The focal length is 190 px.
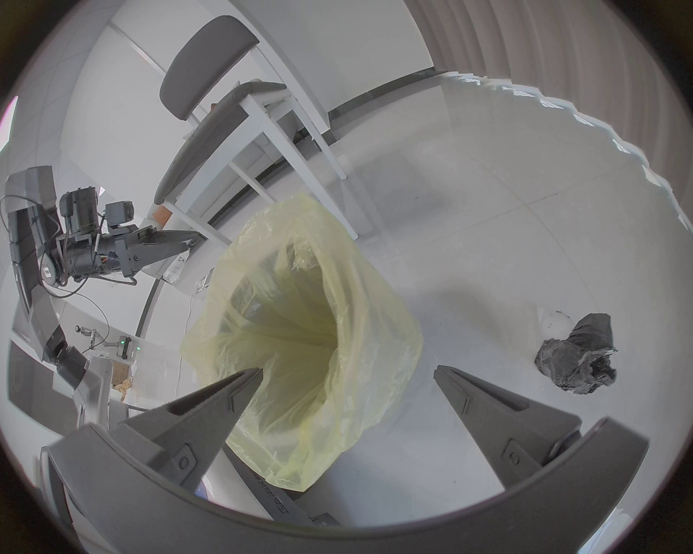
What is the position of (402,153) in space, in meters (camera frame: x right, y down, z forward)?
(0.222, -0.489, 0.637)

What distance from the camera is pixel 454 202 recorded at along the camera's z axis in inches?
16.50

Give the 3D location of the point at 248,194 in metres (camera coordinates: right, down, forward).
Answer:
(-0.863, -0.730, 1.461)

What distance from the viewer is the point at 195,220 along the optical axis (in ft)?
1.337

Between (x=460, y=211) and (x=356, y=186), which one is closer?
(x=460, y=211)

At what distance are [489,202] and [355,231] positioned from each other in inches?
14.35

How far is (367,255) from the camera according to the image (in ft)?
1.594

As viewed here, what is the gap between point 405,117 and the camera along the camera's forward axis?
81.0cm

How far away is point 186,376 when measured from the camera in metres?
0.691

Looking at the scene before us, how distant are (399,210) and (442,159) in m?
0.264

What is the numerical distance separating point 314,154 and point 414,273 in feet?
3.806

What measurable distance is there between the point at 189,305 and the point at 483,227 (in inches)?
60.85

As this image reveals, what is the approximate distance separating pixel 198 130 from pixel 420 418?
0.640 metres

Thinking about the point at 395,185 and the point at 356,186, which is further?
the point at 356,186

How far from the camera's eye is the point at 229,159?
0.306 meters

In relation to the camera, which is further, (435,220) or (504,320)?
(435,220)

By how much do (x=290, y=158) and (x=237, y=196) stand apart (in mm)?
1465

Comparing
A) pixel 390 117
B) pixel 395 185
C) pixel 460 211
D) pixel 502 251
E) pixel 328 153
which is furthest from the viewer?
pixel 390 117

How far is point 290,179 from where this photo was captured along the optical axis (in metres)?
1.093

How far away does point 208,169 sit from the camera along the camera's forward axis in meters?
0.310

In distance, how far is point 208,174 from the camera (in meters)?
0.319

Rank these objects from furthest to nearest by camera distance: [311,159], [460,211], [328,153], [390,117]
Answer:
[311,159]
[390,117]
[328,153]
[460,211]

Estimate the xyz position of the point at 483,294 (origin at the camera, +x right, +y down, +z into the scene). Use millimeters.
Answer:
(254, 31, 297)
